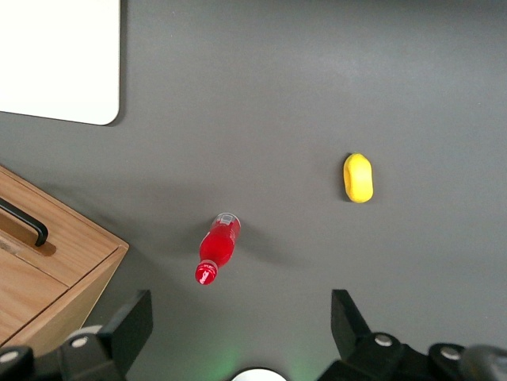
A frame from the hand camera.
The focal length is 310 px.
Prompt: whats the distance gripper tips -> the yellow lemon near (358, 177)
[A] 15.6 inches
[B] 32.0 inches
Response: [A]

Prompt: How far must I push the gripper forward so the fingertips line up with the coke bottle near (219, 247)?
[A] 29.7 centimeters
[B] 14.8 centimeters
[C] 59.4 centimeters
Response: [A]

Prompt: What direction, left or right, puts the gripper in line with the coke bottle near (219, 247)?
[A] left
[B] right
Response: [A]

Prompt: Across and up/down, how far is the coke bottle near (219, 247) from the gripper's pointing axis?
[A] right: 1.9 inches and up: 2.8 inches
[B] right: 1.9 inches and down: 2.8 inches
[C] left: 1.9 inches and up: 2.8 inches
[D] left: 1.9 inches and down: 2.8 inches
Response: [D]

